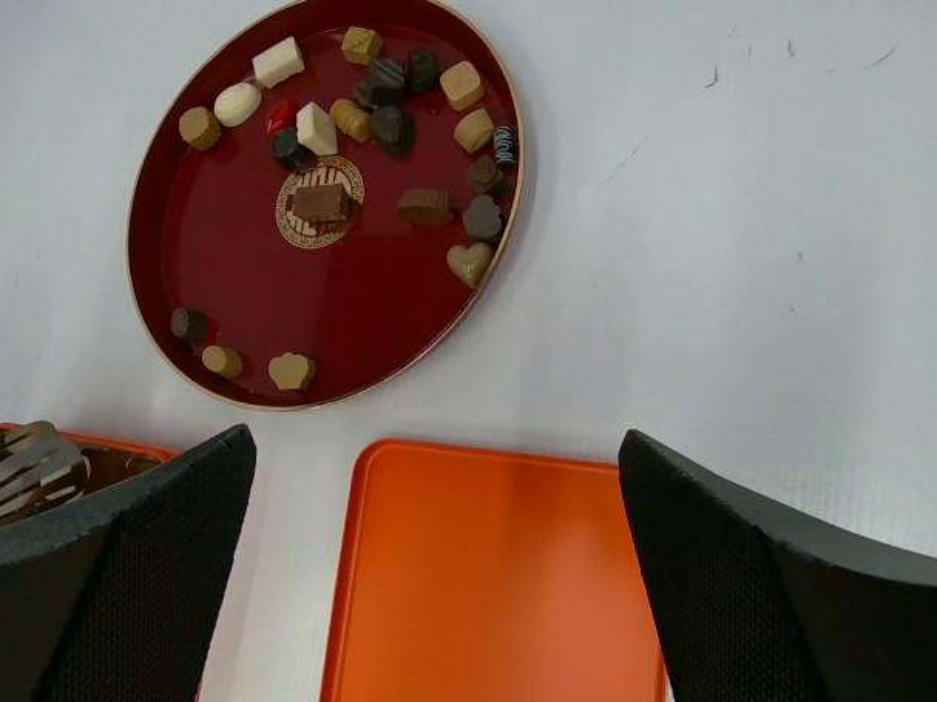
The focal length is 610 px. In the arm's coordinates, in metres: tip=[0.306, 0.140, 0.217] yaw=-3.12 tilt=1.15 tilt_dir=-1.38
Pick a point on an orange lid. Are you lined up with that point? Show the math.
Orange lid: pixel (493, 617)
Where the gripper would land, going straight down: (566, 485)
Error right in the picture ~ -0.044 m
Error up in the picture ~ -0.072 m
Picture right, in the arm's axes = (cos(yaw), sin(yaw)) = (cos(-3.12), sin(-3.12)) = (-1.000, -0.022)
Picture up, in the arm's axes = (-sin(yaw), cos(yaw)) = (0.022, -1.000)
Move = error right * picture right + error up * picture up = -0.044 * (-1.000, -0.022) + (-0.072) * (0.022, -1.000) = (0.042, 0.073) m
Goal = tip + move = (0.306, 0.140) + (0.042, 0.073) = (0.348, 0.213) m
Distance to move = sqrt(0.042**2 + 0.073**2) = 0.084 m
Lined up (within 0.02 m)? 0.084 >= 0.02, so no
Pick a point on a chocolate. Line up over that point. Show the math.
Chocolate: pixel (392, 127)
Where the gripper would land, going straight down: (566, 485)
Error right in the picture ~ -0.099 m
Error up in the picture ~ 0.229 m
Picture right, in the arm's axes = (cos(yaw), sin(yaw)) = (cos(-3.12), sin(-3.12)) = (-1.000, -0.022)
Picture up, in the arm's axes = (-sin(yaw), cos(yaw)) = (0.022, -1.000)
Move = error right * picture right + error up * picture up = -0.099 * (-1.000, -0.022) + 0.229 * (0.022, -1.000) = (0.104, -0.227) m
Goal = tip + move = (0.306, 0.140) + (0.104, -0.227) = (0.410, -0.087) m
Distance to move = sqrt(0.104**2 + (-0.227)**2) = 0.250 m
Lined up before moving (within 0.02 m)? 0.250 >= 0.02, so no
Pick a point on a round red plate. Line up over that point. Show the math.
Round red plate: pixel (361, 304)
Where the gripper would land, going straight down: (566, 485)
Error right in the picture ~ -0.127 m
Error up in the picture ~ 0.116 m
Picture right, in the arm's axes = (cos(yaw), sin(yaw)) = (cos(-3.12), sin(-3.12)) = (-1.000, -0.022)
Picture up, in the arm's axes = (-sin(yaw), cos(yaw)) = (0.022, -1.000)
Move = error right * picture right + error up * picture up = -0.127 * (-1.000, -0.022) + 0.116 * (0.022, -1.000) = (0.130, -0.113) m
Goal = tip + move = (0.306, 0.140) + (0.130, -0.113) = (0.436, 0.027) m
Distance to move = sqrt(0.130**2 + (-0.113)**2) = 0.172 m
Lined up before moving (within 0.02 m)? 0.172 >= 0.02, so no
